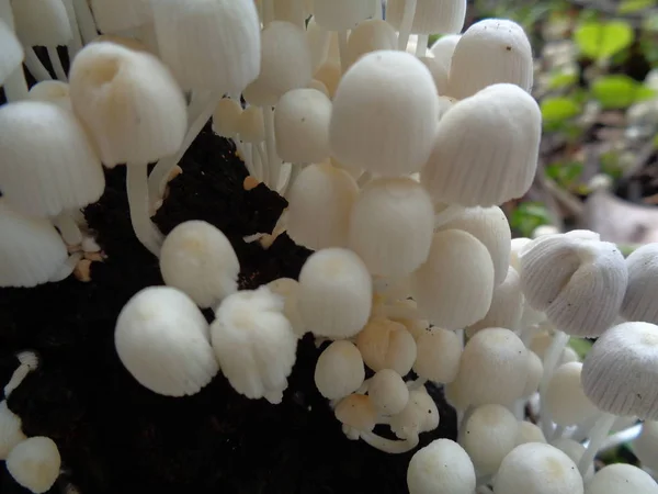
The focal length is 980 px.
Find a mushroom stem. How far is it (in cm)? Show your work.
Location: (195, 127)
Edge pixels: (150, 203), (212, 92)
Span in pixels = √((212 − 150)² + (203 − 92)²) = 127 px
Actual span ≈ 1.2 cm
Distance from the camera = focal length × actual span / span in pixels = 980 × 1.2 / 127 = 9.3 cm
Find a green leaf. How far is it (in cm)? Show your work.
Location: (603, 38)
Edge pixels: (575, 41), (634, 34)
Span in pixels = √((634 − 575)² + (41 − 34)²) = 59 px
Actual span ≈ 1.7 cm
Distance from the camera = focal length × actual span / span in pixels = 980 × 1.7 / 59 = 28.2 cm
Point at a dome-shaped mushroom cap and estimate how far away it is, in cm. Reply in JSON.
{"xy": [385, 114], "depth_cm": 7.9}
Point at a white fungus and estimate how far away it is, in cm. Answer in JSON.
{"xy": [254, 344], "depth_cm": 8.2}
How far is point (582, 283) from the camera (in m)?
0.094
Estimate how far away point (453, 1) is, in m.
0.098
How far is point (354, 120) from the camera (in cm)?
8.0
